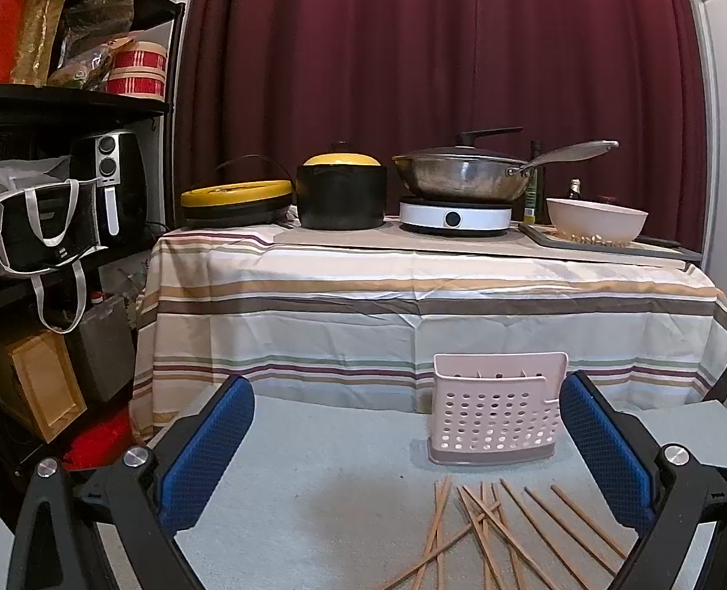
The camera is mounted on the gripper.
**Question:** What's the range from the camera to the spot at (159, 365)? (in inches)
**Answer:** 29.2in from the camera.

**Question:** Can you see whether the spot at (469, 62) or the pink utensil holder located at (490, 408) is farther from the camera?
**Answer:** The farther one is the spot at (469, 62).

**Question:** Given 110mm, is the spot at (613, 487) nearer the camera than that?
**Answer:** Yes.

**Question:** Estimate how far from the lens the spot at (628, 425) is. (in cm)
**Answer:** It's 7.4cm away.

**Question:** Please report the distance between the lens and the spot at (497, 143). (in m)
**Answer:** I'd estimate 0.960m.

